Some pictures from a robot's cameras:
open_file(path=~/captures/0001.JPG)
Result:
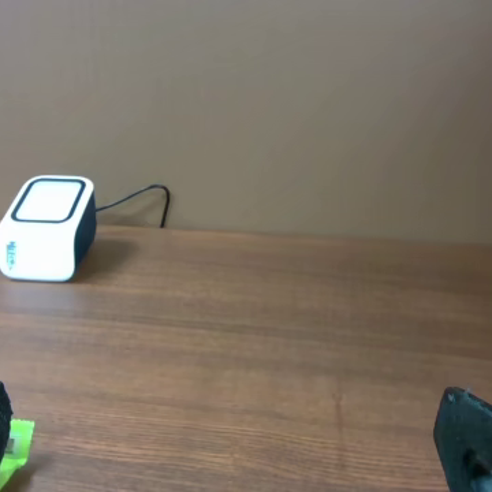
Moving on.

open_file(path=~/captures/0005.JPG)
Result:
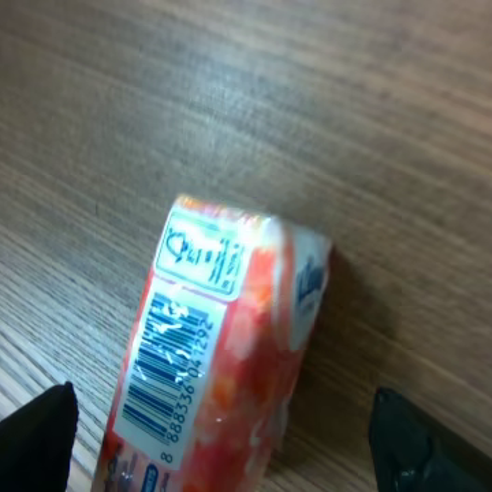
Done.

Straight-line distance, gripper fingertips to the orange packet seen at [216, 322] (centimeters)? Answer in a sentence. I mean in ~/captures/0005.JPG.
The distance separating the orange packet seen at [216, 322] from the fingertips is 2.8 centimetres.
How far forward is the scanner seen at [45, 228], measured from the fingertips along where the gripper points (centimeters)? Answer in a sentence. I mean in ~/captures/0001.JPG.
The remaining forward travel before the fingers are even with the scanner seen at [45, 228] is 37.2 centimetres.
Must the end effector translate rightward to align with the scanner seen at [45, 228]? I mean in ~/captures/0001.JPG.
nope
